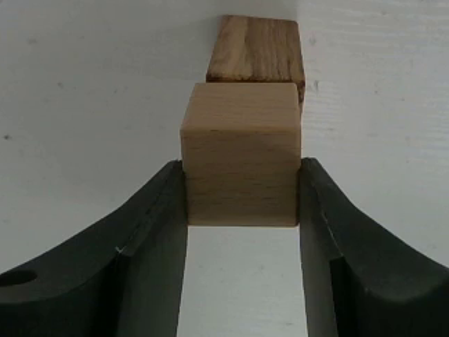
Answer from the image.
is the small tan wood block at (241, 130) over 5 cm wide
Answer in JSON.

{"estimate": false}

How far away from the viewer does the small tan wood block at (241, 130) sit (centimetres)? Answer in JSON.

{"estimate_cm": 13}

